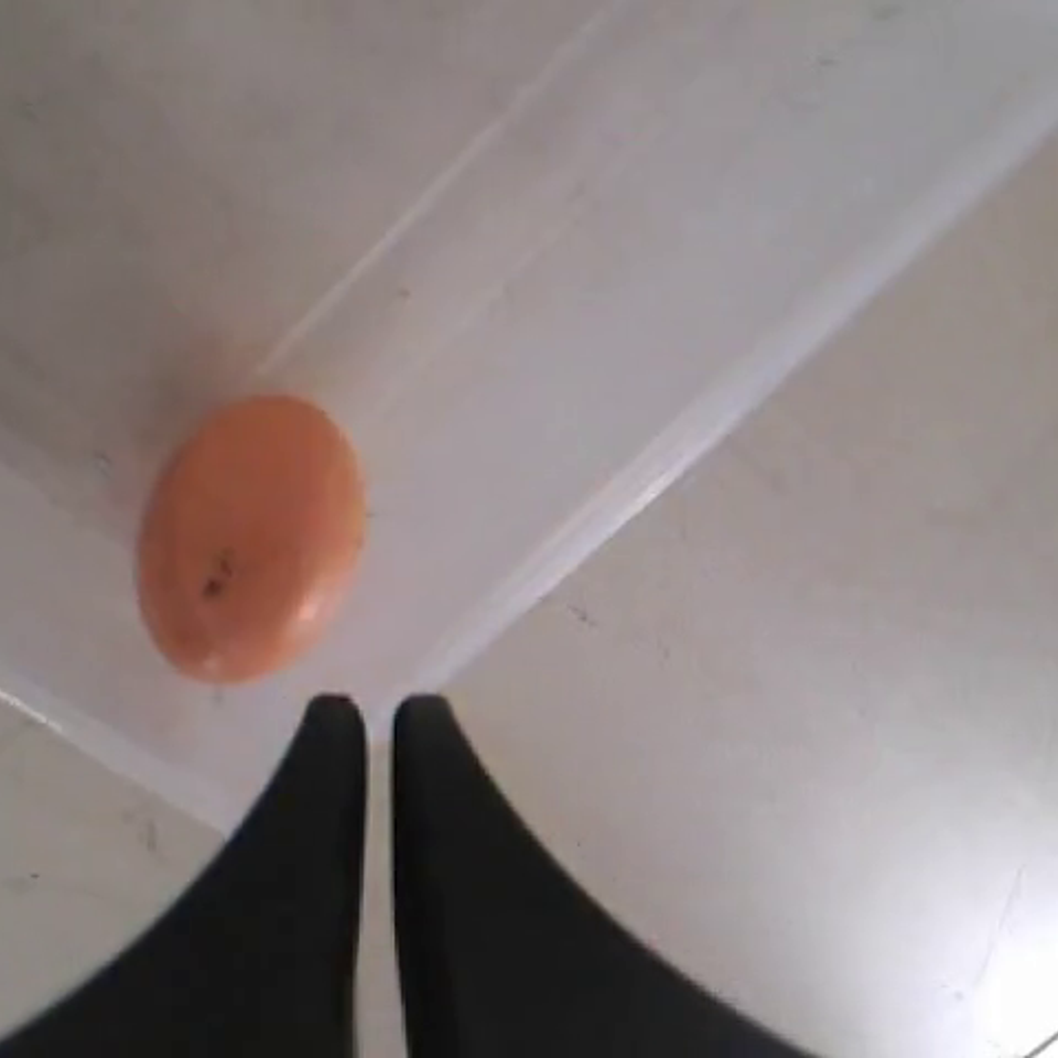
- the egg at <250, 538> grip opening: 4.1 centimeters
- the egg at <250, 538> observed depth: 19.7 centimeters
